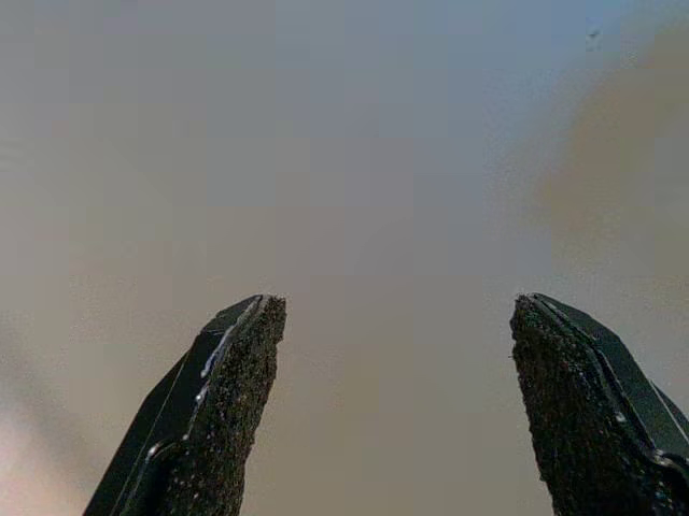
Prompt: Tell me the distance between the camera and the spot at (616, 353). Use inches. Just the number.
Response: 3

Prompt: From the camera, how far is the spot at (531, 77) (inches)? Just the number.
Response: 8

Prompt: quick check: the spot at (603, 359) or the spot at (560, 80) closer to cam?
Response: spot at (603, 359)

